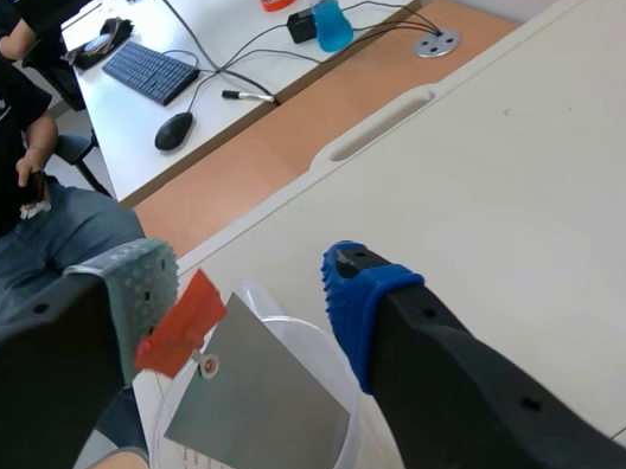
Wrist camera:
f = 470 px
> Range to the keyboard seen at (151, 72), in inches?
43.6in
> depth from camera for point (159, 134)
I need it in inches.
35.4in
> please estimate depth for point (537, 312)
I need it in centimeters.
26.3cm
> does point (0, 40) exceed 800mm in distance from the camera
yes
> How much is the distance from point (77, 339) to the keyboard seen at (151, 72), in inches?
45.8in
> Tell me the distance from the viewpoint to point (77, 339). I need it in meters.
0.075m
